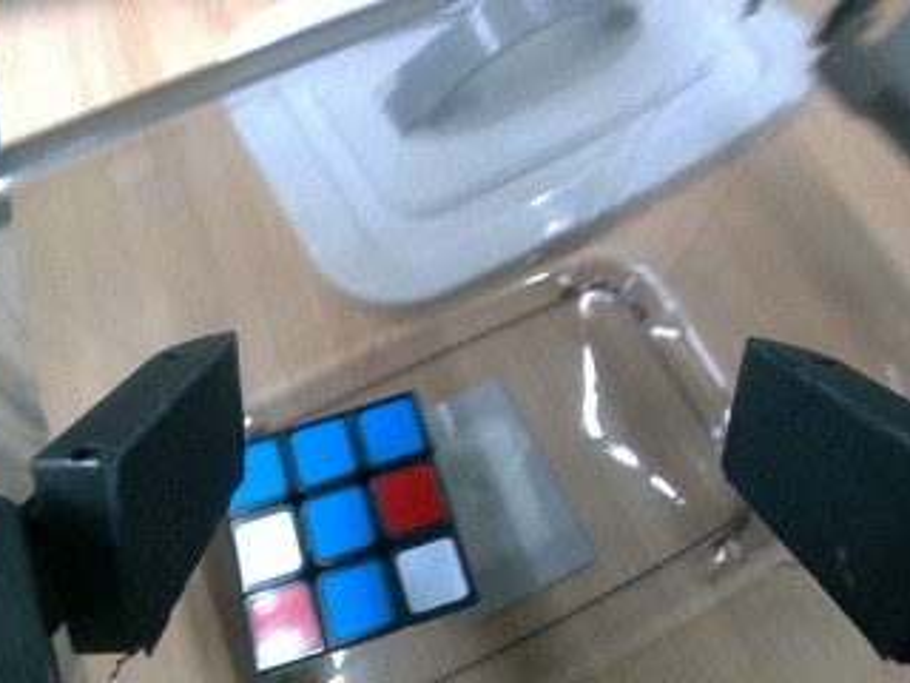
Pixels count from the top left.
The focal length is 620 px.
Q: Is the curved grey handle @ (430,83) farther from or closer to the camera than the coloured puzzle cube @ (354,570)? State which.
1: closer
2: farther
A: 2: farther
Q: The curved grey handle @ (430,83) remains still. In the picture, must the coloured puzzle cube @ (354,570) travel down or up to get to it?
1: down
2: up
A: 2: up
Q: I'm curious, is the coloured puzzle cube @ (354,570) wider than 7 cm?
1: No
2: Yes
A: 1: No
